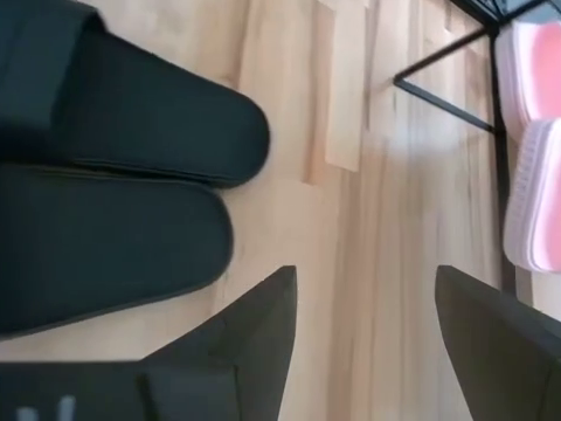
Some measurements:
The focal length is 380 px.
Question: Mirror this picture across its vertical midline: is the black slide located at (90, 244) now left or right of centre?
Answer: Right

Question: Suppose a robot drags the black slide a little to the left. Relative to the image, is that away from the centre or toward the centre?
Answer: Away from the centre

